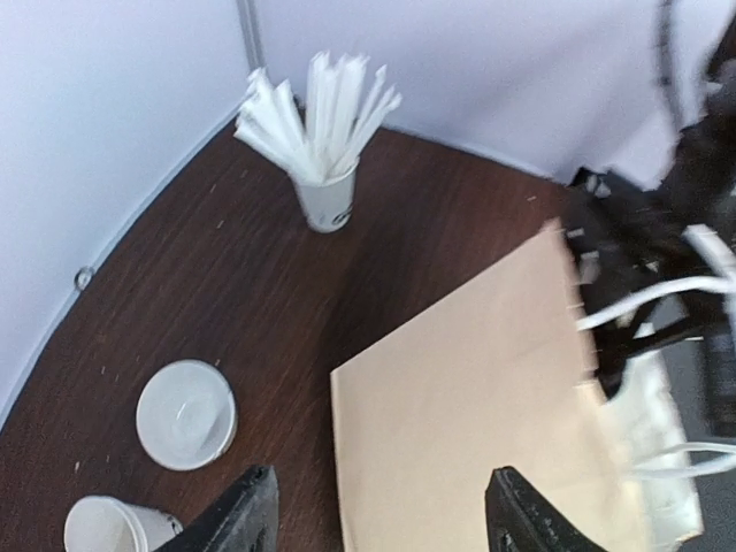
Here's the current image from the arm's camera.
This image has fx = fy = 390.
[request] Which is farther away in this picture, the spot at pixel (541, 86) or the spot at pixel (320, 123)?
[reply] the spot at pixel (541, 86)
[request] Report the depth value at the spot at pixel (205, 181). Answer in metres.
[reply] 0.611 m
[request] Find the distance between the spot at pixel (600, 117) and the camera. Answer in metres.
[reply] 0.551 m
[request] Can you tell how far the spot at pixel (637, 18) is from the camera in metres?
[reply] 0.385 m
